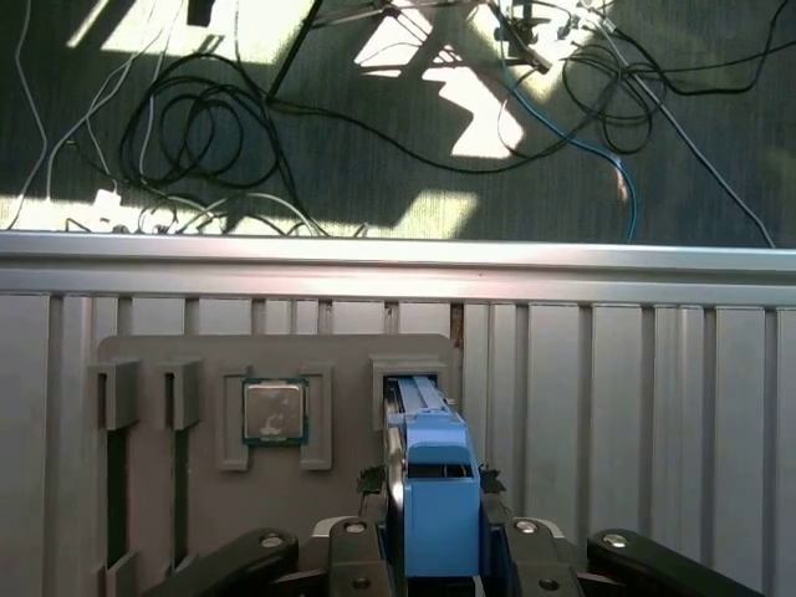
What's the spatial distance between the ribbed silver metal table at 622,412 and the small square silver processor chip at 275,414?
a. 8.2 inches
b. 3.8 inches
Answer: a
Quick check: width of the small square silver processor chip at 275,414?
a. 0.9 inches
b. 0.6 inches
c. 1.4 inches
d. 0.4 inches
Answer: c
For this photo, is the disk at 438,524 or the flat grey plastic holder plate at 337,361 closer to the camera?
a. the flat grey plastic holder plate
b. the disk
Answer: b
